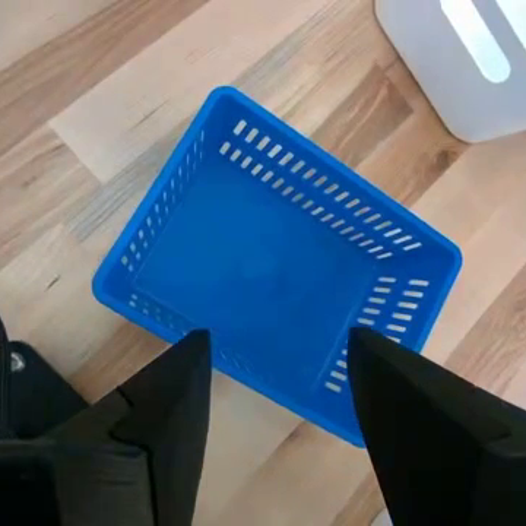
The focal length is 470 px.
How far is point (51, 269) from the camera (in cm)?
24.6
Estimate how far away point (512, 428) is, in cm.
6.1
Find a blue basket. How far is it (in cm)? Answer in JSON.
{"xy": [271, 254], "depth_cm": 27.6}
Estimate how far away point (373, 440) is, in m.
0.09
